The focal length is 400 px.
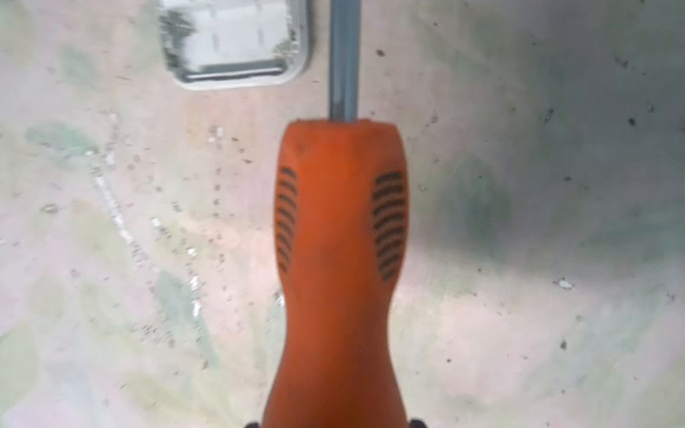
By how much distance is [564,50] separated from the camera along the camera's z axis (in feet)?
0.442

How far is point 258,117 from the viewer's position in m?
0.157

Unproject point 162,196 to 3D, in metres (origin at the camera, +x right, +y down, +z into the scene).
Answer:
(-0.077, -0.007, 0.171)

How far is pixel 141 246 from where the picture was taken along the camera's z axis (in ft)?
0.586

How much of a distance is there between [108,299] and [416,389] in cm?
14.6

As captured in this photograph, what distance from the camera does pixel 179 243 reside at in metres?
0.175

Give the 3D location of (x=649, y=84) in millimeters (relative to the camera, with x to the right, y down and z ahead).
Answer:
(99, -39, 133)

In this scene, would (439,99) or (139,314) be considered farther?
(139,314)

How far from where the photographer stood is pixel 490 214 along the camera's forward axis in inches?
5.93

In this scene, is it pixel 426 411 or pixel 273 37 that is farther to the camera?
pixel 426 411

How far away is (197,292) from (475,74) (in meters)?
0.141

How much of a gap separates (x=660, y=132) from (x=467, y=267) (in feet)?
0.244

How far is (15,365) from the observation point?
208 mm

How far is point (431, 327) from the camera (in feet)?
0.539

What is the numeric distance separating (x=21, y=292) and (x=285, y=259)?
0.638 feet

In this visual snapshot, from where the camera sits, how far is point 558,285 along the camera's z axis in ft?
0.500

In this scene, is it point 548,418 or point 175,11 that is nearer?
point 175,11
